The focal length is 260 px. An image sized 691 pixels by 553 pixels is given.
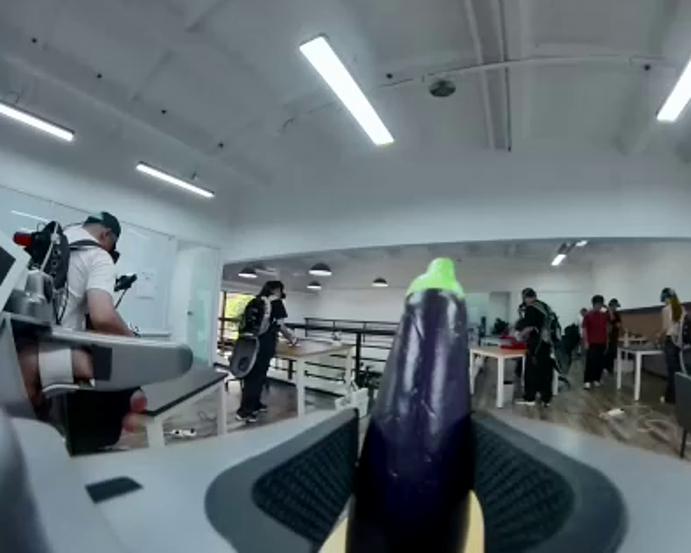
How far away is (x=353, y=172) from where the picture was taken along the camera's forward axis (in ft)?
13.926

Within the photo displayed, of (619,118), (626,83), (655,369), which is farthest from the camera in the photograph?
(655,369)

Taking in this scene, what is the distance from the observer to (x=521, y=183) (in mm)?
2804

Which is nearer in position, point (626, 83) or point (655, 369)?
point (626, 83)

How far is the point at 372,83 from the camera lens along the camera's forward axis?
267.1cm

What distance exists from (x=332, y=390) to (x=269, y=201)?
3.688 meters

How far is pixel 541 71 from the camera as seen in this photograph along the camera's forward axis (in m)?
1.762

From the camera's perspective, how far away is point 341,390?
3.730 m

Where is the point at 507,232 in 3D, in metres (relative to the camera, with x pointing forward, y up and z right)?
(2.813, 0.562, 1.966)

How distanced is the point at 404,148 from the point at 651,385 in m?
5.977

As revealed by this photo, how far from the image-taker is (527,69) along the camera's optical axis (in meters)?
1.729

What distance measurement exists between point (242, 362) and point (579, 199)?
441.0 cm

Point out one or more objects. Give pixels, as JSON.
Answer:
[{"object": "eggplant", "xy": [414, 425]}]

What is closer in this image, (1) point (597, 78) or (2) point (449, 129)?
(1) point (597, 78)

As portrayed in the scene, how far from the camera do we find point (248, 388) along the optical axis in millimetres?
2990

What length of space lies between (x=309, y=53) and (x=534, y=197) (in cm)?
292.0

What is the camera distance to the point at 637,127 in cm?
166.2

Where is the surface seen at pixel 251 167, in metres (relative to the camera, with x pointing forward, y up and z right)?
(4.896, 2.015, -1.825)
